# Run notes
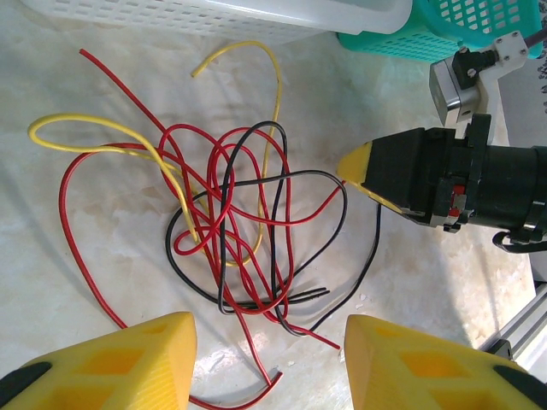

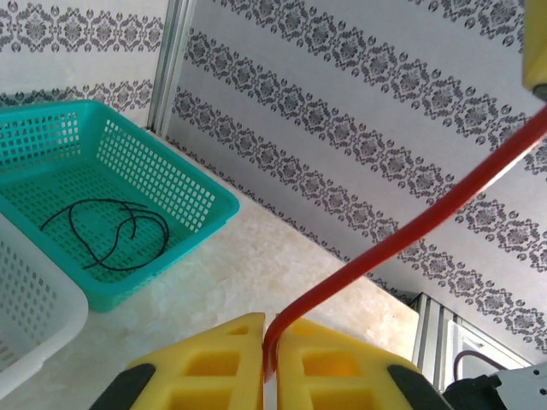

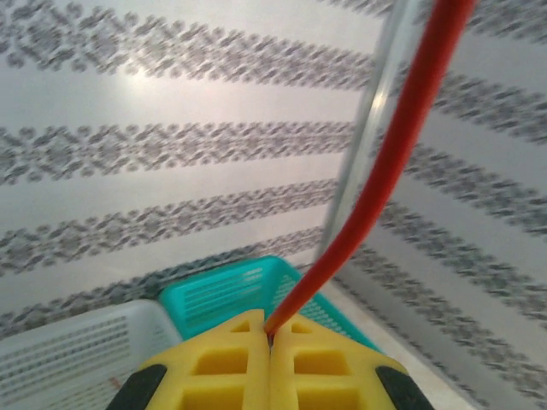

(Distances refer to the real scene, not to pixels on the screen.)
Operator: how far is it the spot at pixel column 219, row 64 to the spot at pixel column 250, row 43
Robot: 6.0 cm.
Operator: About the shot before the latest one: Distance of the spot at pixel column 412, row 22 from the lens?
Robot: 52.7 cm.
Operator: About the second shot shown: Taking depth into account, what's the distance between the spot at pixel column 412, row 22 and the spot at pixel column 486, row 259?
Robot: 43.7 cm.
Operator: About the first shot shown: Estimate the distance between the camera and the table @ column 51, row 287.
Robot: 18.9 cm.
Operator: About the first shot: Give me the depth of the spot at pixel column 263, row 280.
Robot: 26.4 cm.
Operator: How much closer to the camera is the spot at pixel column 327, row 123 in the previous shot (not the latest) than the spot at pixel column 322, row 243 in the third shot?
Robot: 23.0 cm.
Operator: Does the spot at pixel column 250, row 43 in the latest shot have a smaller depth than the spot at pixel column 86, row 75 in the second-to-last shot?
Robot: Yes.
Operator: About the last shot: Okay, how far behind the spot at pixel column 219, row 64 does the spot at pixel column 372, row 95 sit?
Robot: 21.1 cm.
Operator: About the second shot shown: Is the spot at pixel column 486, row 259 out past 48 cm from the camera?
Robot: Yes.
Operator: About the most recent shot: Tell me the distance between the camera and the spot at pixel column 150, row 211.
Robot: 53.6 cm.
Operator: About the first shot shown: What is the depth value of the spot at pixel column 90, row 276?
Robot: 19.8 cm.
